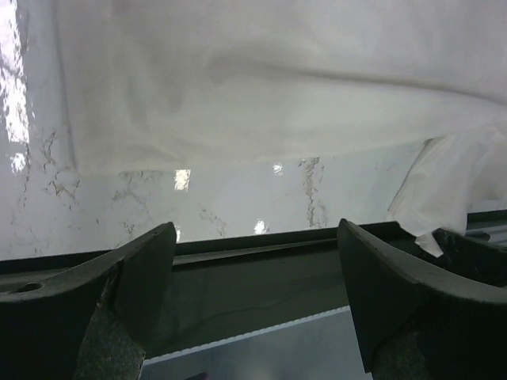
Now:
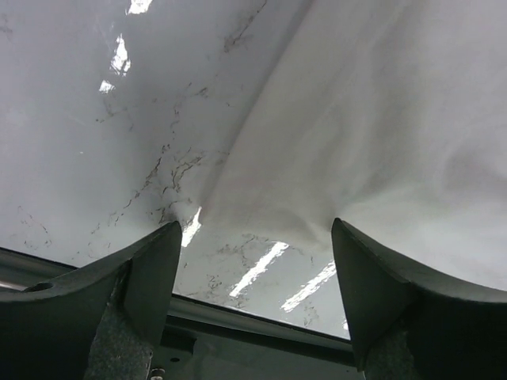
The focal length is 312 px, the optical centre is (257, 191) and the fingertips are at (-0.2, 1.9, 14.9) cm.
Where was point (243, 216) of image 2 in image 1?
[105, 160]
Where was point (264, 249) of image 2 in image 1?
[145, 184]
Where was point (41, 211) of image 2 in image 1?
out of view
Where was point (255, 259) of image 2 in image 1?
[144, 194]
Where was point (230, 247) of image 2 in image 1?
[120, 192]
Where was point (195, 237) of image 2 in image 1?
[84, 193]
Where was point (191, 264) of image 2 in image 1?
[102, 219]
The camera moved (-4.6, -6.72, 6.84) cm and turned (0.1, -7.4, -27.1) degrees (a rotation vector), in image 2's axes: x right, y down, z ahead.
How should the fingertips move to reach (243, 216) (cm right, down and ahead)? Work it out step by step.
Same point in image 1: (105, 160)
Lens distortion: small
Corrected for the turn = (105, 160) rotated by (-0.1, 7.4, 27.1) degrees = (179, 108)
Disparity in y = 108 - 216 = -108 px
Pixels from centre = 108 - 191 = -83 px
Depth = (focal length * move down - pixels from centre * move ahead) / disparity = (312 * (-6.72) - (-83) * 6.84) / (-108) = (-2096.64 - (-567.72)) / (-108) = -1528.92 / (-108) = 14.2 cm
Right of the camera = (x - centre x) * depth / focal length = (243 - 257) * 14.2 / 312 = -0.6 cm
Down from the camera = (y - centre y) * depth / focal length = (216 - 191) * 14.2 / 312 = 1.1 cm
Offset = (right, down, depth) - fingertips = (-0.6, 1.1, 14.2) - (-0.2, 1.9, 14.9) = (-0.4, -0.8, -0.7) cm
Between the fingers? maybe
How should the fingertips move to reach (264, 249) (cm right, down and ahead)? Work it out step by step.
Same point in image 1: (145, 184)
Lens distortion: small
Corrected for the turn = (145, 184) rotated by (-0.1, 7.4, 27.1) degrees = (202, 145)
Disparity in y = 145 - 249 = -104 px
Pixels from centre = 145 - 191 = -46 px
Depth = (focal length * move down - pixels from centre * move ahead) / disparity = (312 * (-6.72) - (-46) * 6.84) / (-104) = (-2096.64 - (-314.64)) / (-104) = -1782 / (-104) = 17.1 cm
Right of the camera = (x - centre x) * depth / focal length = (264 - 257) * 17.1 / 312 = 0.4 cm
Down from the camera = (y - centre y) * depth / focal length = (249 - 191) * 17.1 / 312 = 3.2 cm
Offset = (right, down, depth) - fingertips = (0.4, 3.2, 17.1) - (-0.2, 1.9, 14.9) = (0.6, 1.3, 2.2) cm
Between the fingers? no
